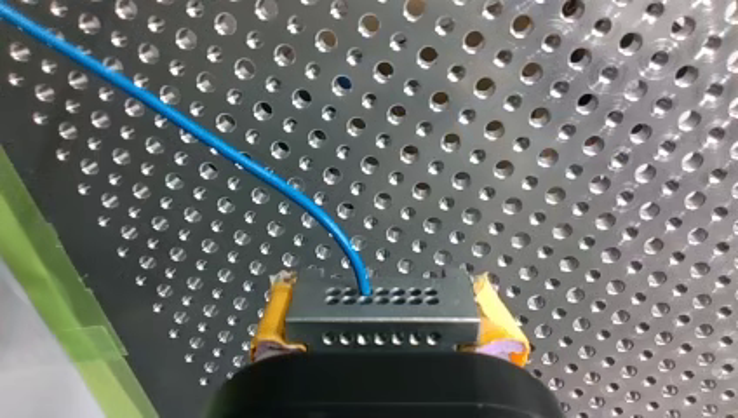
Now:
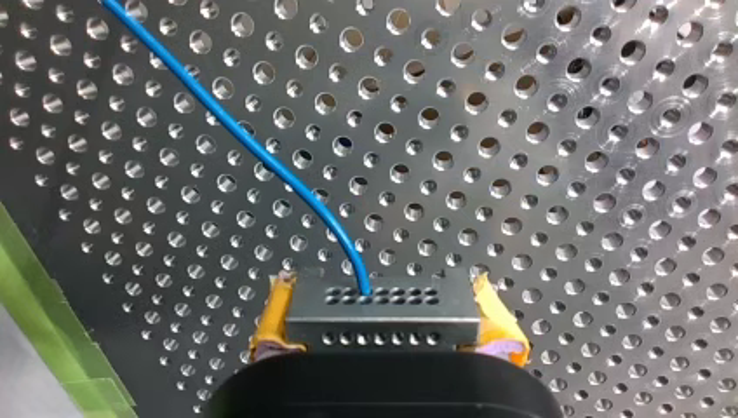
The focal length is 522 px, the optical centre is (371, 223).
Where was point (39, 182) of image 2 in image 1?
[37, 120]
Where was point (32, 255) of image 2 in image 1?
[27, 196]
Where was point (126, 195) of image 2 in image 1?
[124, 135]
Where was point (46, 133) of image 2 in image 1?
[45, 69]
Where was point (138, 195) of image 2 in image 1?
[136, 135]
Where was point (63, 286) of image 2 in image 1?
[58, 229]
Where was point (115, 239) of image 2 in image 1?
[112, 181]
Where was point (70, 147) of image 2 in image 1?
[69, 84]
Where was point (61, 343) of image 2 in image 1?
[55, 290]
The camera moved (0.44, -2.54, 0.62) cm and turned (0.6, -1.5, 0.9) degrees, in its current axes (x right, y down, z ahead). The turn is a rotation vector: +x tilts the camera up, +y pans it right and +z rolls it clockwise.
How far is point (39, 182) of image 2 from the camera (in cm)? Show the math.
Match in image 1: (37, 120)
Lens distortion: small
Without the rotation = (37, 120) rotated by (-0.6, 1.5, -0.9) degrees = (55, 132)
Disparity in y = 132 - 182 = -50 px
Pixels from centre = 132 - 223 = -91 px
Depth = (focal length × move down - pixels from centre × move ahead) / disparity = (522 × (-2.54) - (-91) × 0.62) / (-50) = (-1325.88 - (-56.42)) / (-50) = -1269.46 / (-50) = 25.4 cm
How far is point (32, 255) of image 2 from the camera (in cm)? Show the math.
Match in image 1: (27, 196)
Lens distortion: small
Without the rotation = (27, 196) rotated by (-0.6, 1.5, -0.9) degrees = (46, 207)
Disparity in y = 207 - 255 = -48 px
Pixels from centre = 207 - 223 = -16 px
Depth = (focal length × move down - pixels from centre × move ahead) / disparity = (522 × (-2.54) - (-16) × 0.62) / (-48) = (-1325.88 - (-9.92)) / (-48) = -1315.96 / (-48) = 27.4 cm
